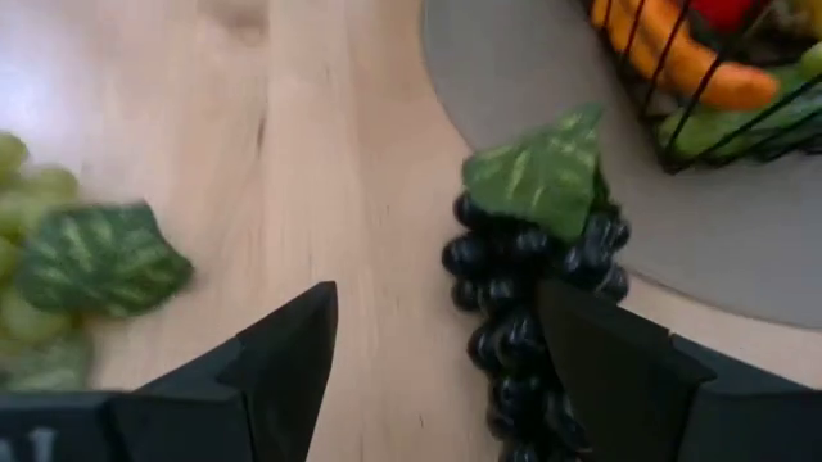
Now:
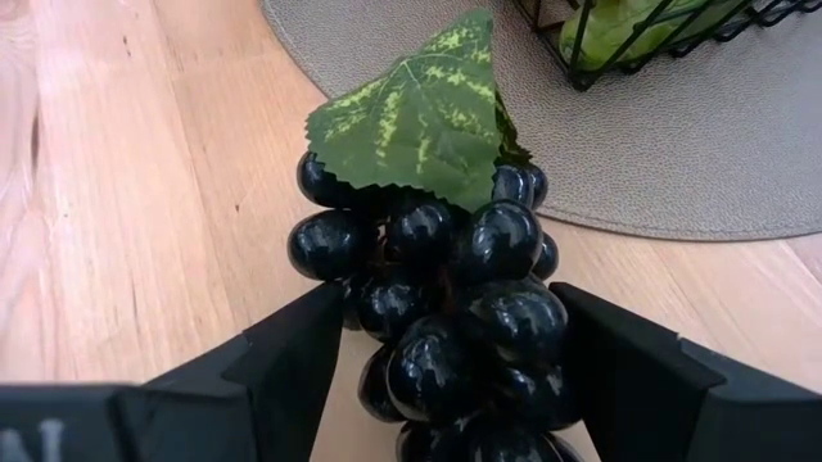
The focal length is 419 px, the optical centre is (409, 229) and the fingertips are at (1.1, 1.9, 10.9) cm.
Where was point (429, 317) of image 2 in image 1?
[527, 309]
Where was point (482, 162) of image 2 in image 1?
[578, 208]
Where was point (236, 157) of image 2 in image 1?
[393, 171]
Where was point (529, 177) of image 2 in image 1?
[615, 226]
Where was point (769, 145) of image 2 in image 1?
out of view
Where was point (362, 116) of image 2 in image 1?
[500, 167]
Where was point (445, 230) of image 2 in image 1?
[544, 249]
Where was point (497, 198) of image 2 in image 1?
[587, 235]
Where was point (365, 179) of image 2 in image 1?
[496, 209]
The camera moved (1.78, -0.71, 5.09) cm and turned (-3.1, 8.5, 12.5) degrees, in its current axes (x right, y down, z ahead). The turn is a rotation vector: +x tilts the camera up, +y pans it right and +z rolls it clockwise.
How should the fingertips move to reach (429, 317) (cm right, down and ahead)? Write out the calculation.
Match in image 1: (527, 309)
Lens distortion: small
Without the rotation = (527, 309) rotated by (3.1, -8.5, -12.5) degrees = (473, 264)
Shift in y = 264 − 317 = -53 px
Pixels from centre = 264 − 229 = 35 px
Depth = (focal length × move down − pixels from centre × move ahead) ÷ shift = (419 × (-0.71) − 35 × 5.09) ÷ (-53) = (-297.49 − 178.15) ÷ (-53) = -475.64 ÷ (-53) = 9.0 cm
Right of the camera = (x − centre x) × depth ÷ focal length = (429 − 409) × 9.0 ÷ 419 = 0.4 cm
Down from the camera = (y − centre y) × depth ÷ focal length = (317 − 229) × 9.0 ÷ 419 = 1.9 cm
From the fingertips = (right, down, depth) − fingertips = (0.4, 1.9, 9.0) − (1.1, 1.9, 10.9) = (-0.7, 0.0, -1.9) cm
Would the fingertips close on that exact spot? yes
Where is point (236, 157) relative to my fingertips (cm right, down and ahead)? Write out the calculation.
Match in image 1: (393, 171)
Lens distortion: small
Without the rotation = (393, 171) rotated by (3.1, -8.5, -12.5) degrees = (315, 158)
Shift in x = 315 − 236 = 79 px
Pixels from centre = 315 − 409 = -94 px
Depth = (focal length × move right − pixels from centre × move ahead) ÷ shift = (419 × 1.78 − (-94) × 5.09) ÷ 79 = (745.82 − (-478.46)) ÷ 79 = 1224.28 ÷ 79 = 15.5 cm
Right of the camera = (x − centre x) × depth ÷ focal length = (236 − 409) × 15.5 ÷ 419 = -6.4 cm
Down from the camera = (y − centre y) × depth ÷ focal length = (157 − 229) × 15.5 ÷ 419 = -2.7 cm
From the fingertips = (right, down, depth) − fingertips = (-6.4, -2.7, 15.5) − (1.1, 1.9, 10.9) = (-7.5, -4.6, 4.6) cm
Would the fingertips close on that exact spot? no
